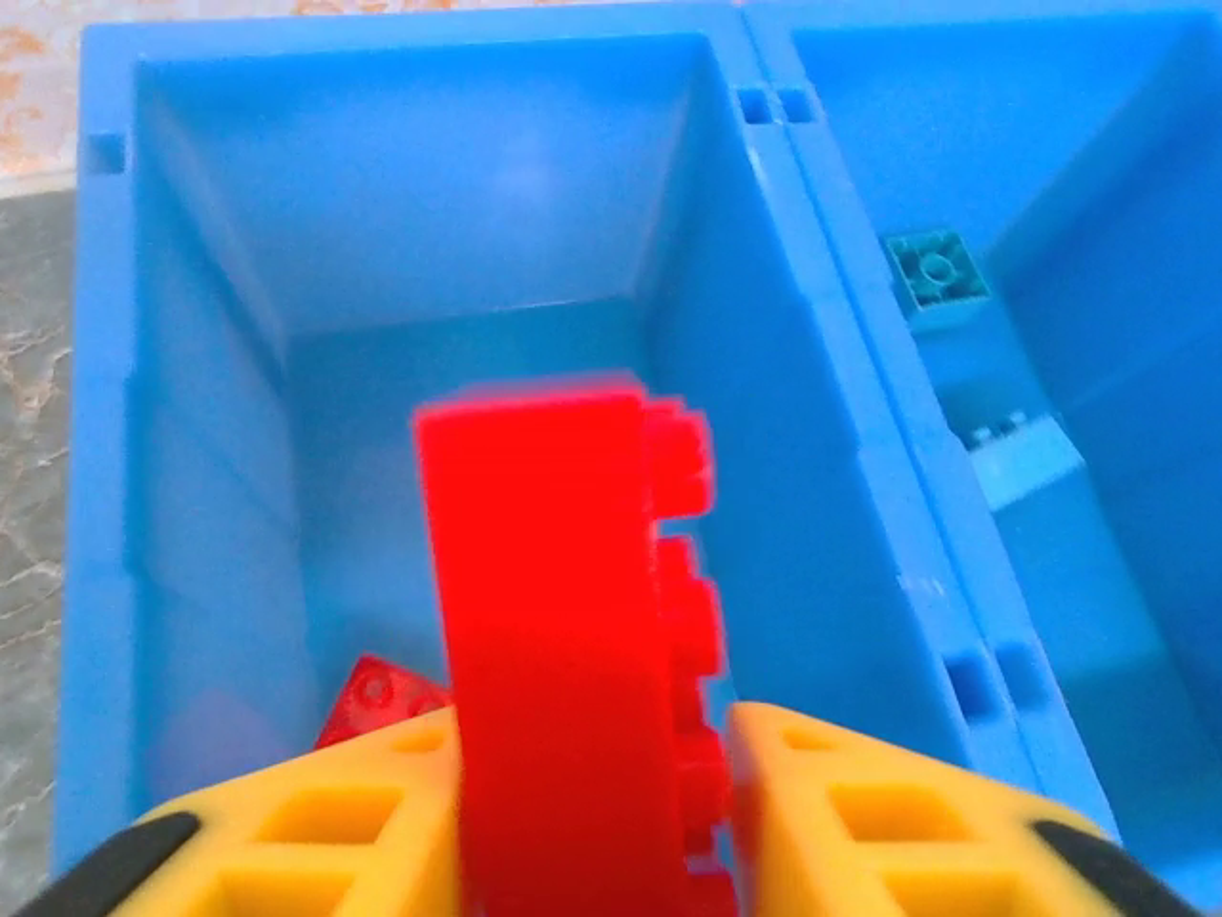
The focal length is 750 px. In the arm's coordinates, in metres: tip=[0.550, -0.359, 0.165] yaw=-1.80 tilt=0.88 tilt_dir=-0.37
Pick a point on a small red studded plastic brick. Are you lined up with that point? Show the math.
Small red studded plastic brick: at (583, 631)
Where the gripper would land if it went straight down: (611, 738)
Offset right in the image ≈ -0.008 m
Offset up in the image ≈ 0.006 m
Image right, in the arm's axes = (cos(yaw), sin(yaw)) = (cos(-1.80), sin(-1.80)) = (-0.227, -0.974)
Image up, in the arm's axes = (-sin(yaw), cos(yaw)) = (0.974, -0.227)
Move = offset right × image right + offset up × image up = -0.008 × (-0.227, -0.974) + 0.006 × (0.974, -0.227) = (0.008, 0.006) m
Goal = tip + move = (0.550, -0.359) + (0.008, 0.006) = (0.558, -0.353) m
Length of the move = √(0.008² + 0.006²) = 0.010 m
Lined up (within 0.02 m)? 0.010 < 0.02, so yes
